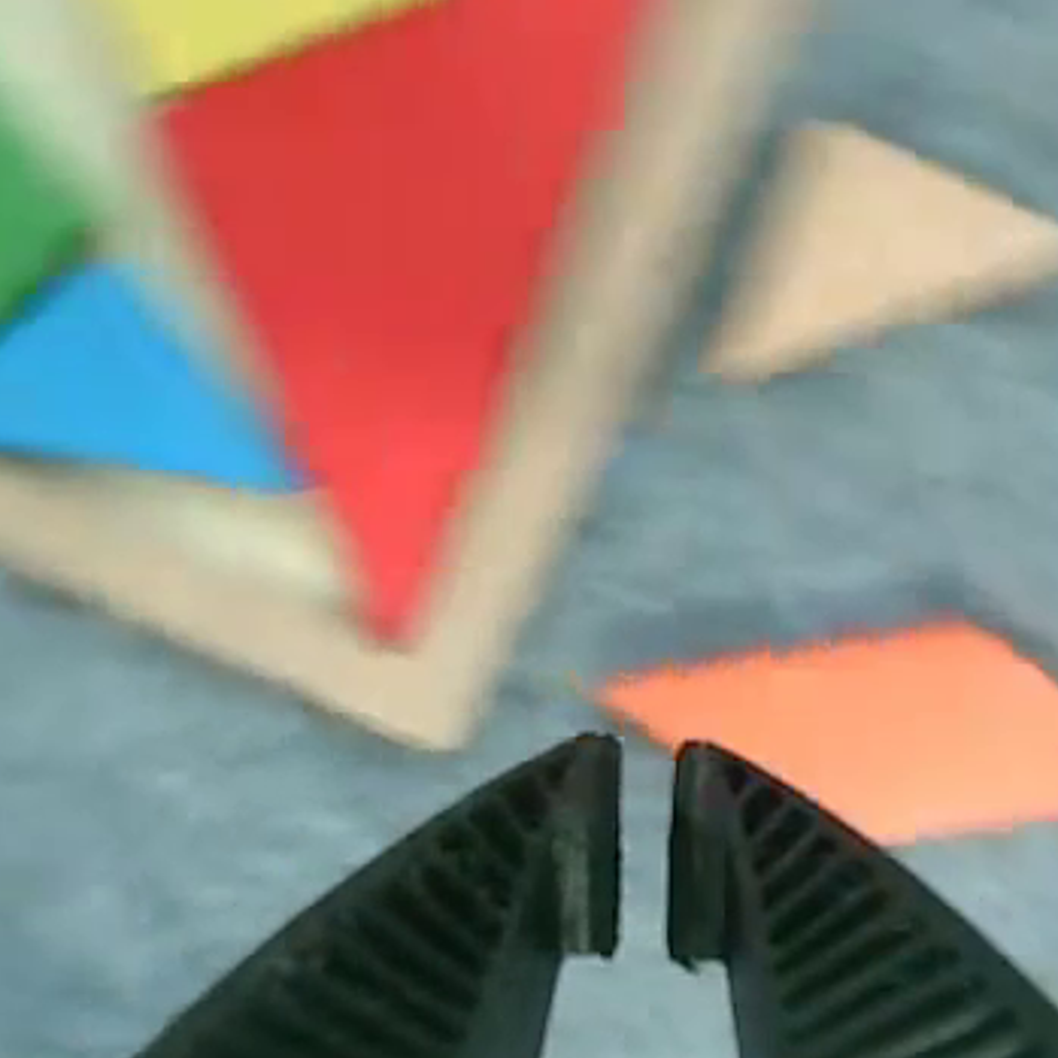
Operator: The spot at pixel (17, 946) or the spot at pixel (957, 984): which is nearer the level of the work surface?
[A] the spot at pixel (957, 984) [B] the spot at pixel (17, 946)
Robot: [B] the spot at pixel (17, 946)
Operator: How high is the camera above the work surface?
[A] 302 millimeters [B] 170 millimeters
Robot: [B] 170 millimeters
